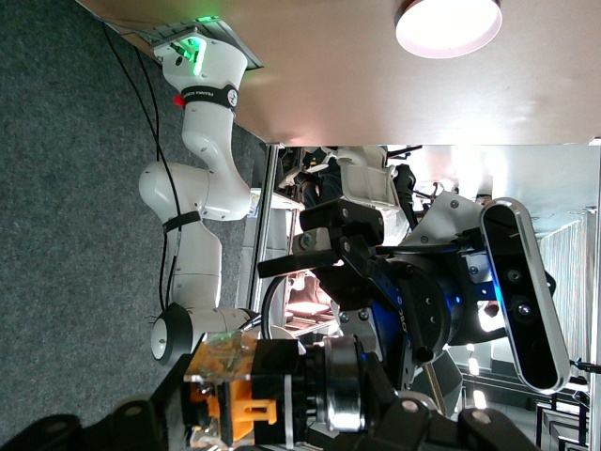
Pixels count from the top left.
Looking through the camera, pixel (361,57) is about 83.6 centimetres away.
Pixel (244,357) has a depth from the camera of 13.5 centimetres.
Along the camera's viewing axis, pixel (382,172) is 227.1 centimetres out.
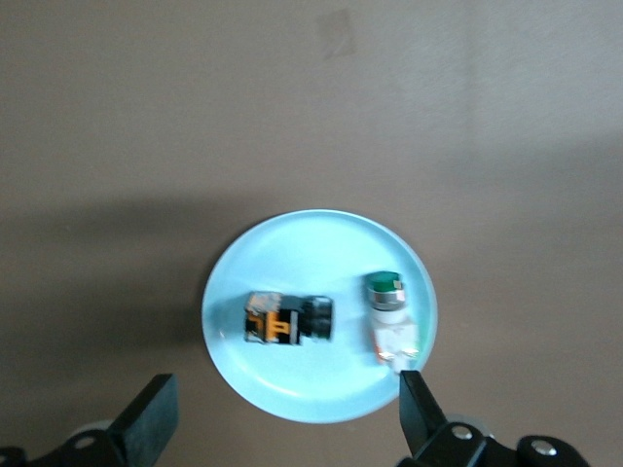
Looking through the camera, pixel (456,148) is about 28.5 centimetres away.
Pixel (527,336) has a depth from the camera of 32.4 centimetres.
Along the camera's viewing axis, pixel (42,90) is 27.0 centimetres out.
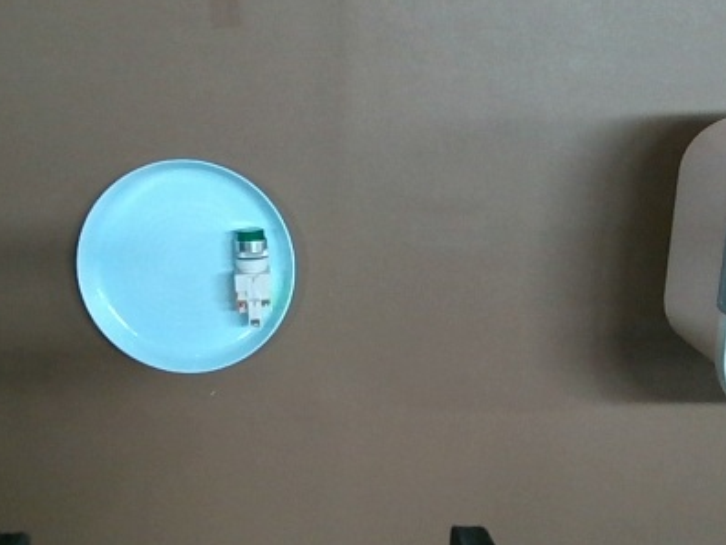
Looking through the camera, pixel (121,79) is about 56.3 centimetres away.
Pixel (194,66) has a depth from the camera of 56.7 centimetres.
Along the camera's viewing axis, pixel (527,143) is 61.0 centimetres out.
